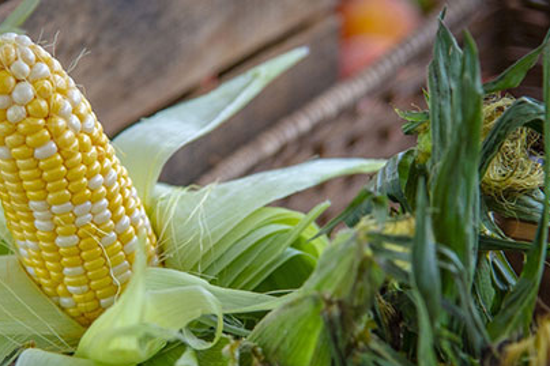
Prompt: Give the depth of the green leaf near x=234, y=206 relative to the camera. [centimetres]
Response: 66.8

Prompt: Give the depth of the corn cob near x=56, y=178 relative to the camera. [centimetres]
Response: 61.1

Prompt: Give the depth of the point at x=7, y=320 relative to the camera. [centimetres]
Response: 63.9

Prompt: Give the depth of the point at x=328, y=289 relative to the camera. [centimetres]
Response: 54.1

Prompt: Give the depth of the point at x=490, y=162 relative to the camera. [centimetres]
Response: 59.1

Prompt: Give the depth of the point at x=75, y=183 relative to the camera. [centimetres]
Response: 61.6

